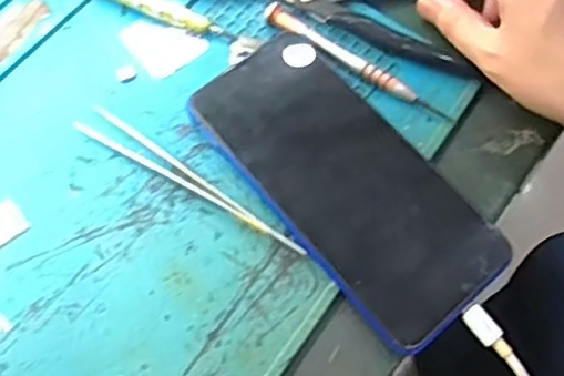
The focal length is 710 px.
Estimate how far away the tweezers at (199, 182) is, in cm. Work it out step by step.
Opposite edges: (72, 123), (306, 252)
Real size across the view ≈ 13.3 cm
Size in pixels = √((306 − 72)² + (252 − 123)²) = 267 px
Distance = focal length × real size ÷ size in pixels = 710 × 13.3 ÷ 267 = 35.4 cm
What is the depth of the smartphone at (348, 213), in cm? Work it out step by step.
Opposite edges: (227, 70), (465, 308)
Real size across the view ≈ 16.6 cm
Size in pixels = √((465 − 227)² + (308 − 70)²) = 337 px
Distance = focal length × real size ÷ size in pixels = 710 × 16.6 ÷ 337 = 35.0 cm
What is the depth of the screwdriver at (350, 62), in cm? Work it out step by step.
Opposite edges: (266, 7), (448, 121)
Real size across the view ≈ 11.6 cm
Size in pixels = √((448 − 266)² + (121 − 7)²) = 215 px
Distance = focal length × real size ÷ size in pixels = 710 × 11.6 ÷ 215 = 38.3 cm
